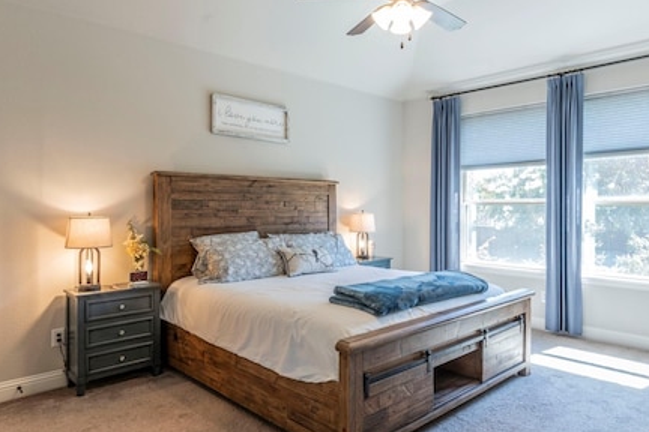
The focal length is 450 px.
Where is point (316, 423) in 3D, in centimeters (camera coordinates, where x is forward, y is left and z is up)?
(247, 4, -115)

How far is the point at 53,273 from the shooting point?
3.50m

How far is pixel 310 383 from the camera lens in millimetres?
2486

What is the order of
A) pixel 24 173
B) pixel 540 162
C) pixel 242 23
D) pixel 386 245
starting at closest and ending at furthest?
pixel 24 173 < pixel 242 23 < pixel 540 162 < pixel 386 245

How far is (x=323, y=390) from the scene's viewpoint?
7.96ft

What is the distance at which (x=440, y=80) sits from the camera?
5.74 meters

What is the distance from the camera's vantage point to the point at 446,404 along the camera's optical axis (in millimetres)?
2841

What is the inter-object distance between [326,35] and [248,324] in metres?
3.28

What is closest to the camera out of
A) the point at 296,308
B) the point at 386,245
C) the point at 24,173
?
the point at 296,308

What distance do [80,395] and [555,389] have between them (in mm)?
3542

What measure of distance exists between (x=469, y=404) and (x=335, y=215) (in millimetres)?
2792

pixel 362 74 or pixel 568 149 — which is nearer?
pixel 568 149

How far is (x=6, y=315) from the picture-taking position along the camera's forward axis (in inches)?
129

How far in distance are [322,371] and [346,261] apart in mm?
2323

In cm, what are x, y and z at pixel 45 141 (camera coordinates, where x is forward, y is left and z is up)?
(343, 212, 57)

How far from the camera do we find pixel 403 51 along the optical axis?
220 inches

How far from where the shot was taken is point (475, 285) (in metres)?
3.28

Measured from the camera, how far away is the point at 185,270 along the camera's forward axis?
4032mm

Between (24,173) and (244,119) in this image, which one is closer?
(24,173)

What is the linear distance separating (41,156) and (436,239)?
4.47 m

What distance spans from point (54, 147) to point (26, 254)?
2.73ft

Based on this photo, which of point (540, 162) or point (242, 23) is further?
point (540, 162)

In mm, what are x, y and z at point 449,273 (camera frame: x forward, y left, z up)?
(3535, -996, -458)
